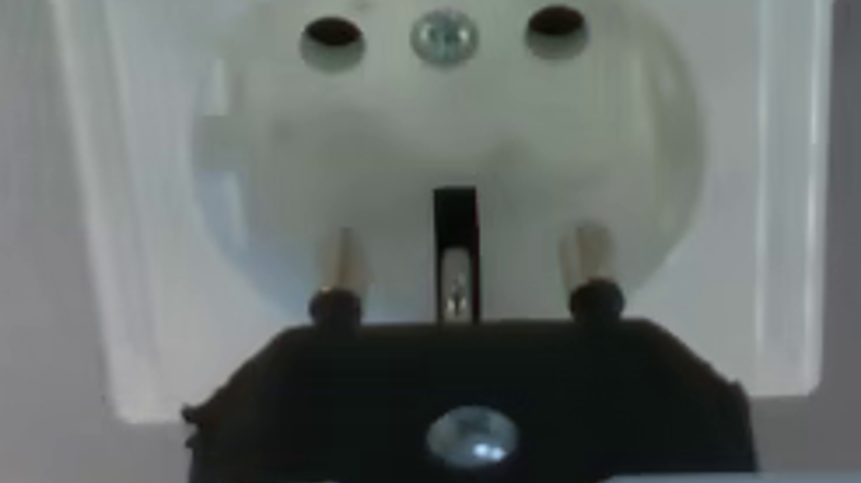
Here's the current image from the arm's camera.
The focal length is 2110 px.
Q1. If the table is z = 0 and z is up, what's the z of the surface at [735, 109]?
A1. About 49 millimetres.

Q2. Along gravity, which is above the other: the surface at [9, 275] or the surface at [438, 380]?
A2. The surface at [438, 380].

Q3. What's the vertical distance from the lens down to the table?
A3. About 186 millimetres.

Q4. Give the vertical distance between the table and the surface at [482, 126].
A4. About 33 millimetres.

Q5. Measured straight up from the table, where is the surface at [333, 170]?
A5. About 37 millimetres.

